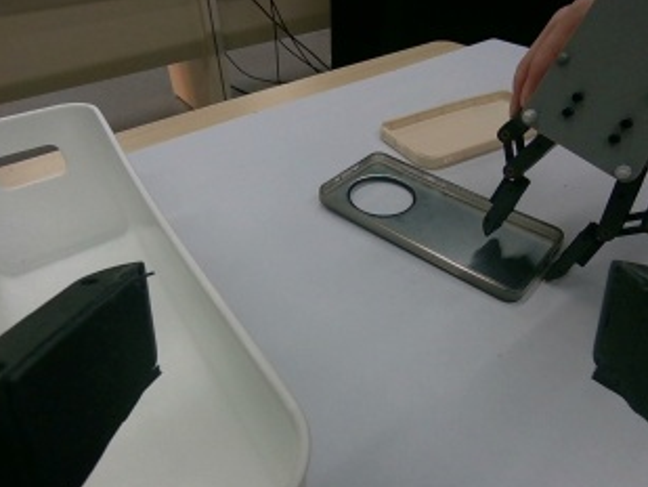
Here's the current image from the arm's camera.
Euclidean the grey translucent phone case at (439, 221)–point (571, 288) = 100 millimeters.
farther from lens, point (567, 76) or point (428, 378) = Point (428, 378).
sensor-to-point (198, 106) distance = 2011 millimeters.
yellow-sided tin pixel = No yellow-sided tin visible.
